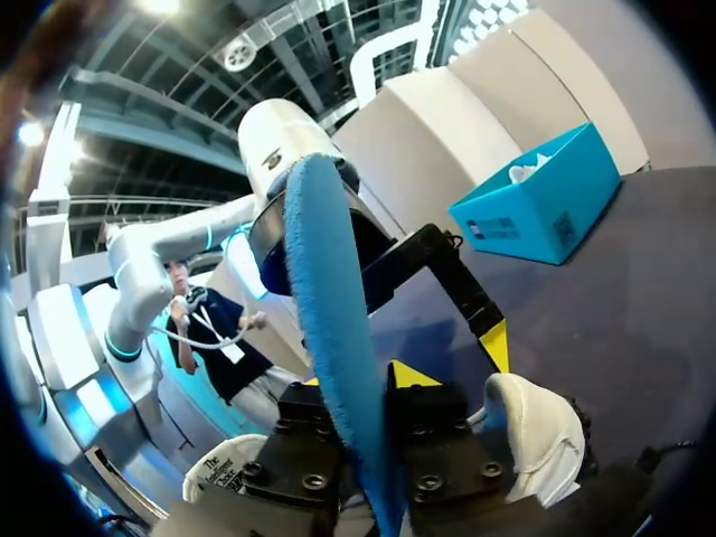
How far does the camera sit from the surface at column 512, row 394, in centimeters? Tell me briefly.
=> 6.9 cm.
Calculate the distance from the surface at column 367, row 445 to the surface at column 512, row 394. Answer in centimeters. Tell me briefly.
=> 5.6 cm or so.
How much is the distance from the surface at column 414, row 244 to the surface at column 424, row 302, in centimeters? Tell me briefly.
=> roughly 45.4 cm
What is the depth value of the surface at column 367, row 445, in centimeters? Tell me briefly.
=> The surface at column 367, row 445 sits about 6.2 cm away.
